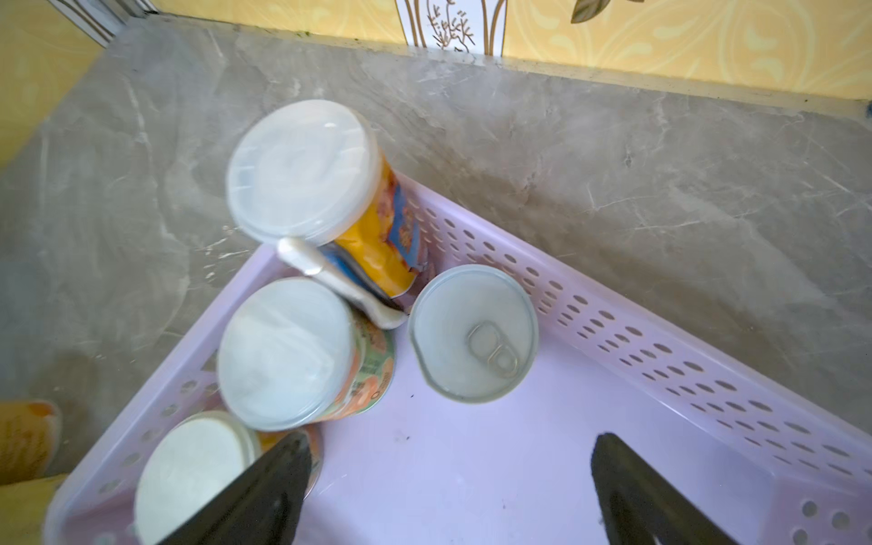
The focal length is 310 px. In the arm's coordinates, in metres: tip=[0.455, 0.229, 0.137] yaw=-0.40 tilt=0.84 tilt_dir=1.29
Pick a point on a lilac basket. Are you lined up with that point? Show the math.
Lilac basket: at (437, 470)
Going straight down, the gripper lands at: (467, 423)
Offset right in the image ≈ -0.020 m
Offset up in the image ≈ -0.027 m
Image right, in the arm's axes = (cos(yaw), sin(yaw)) = (cos(-0.40), sin(-0.40)) = (0.921, -0.389)
Image up, in the arm's axes = (-sin(yaw), cos(yaw)) = (0.389, 0.921)
Move = offset right * image right + offset up * image up = -0.020 * (0.921, -0.389) + (-0.027) * (0.389, 0.921) = (-0.029, -0.017) m
Goal = tip + move = (0.455, 0.229) + (-0.029, -0.017) = (0.426, 0.212) m
Length of the move = sqrt((-0.029)^2 + (-0.017)^2) = 0.034 m
Lined up (within 0.02 m)? 0.034 >= 0.02, so no
